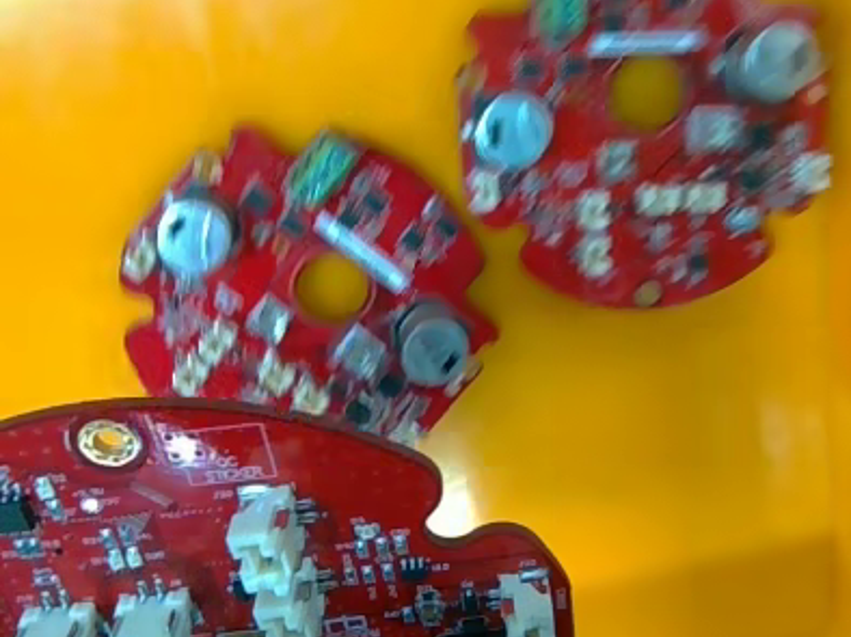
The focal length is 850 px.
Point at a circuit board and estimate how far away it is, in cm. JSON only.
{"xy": [538, 124], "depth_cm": 18.9}
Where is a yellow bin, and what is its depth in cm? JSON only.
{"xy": [811, 523], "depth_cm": 27.2}
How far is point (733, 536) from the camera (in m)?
0.271
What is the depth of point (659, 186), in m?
0.208
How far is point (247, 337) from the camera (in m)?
0.215
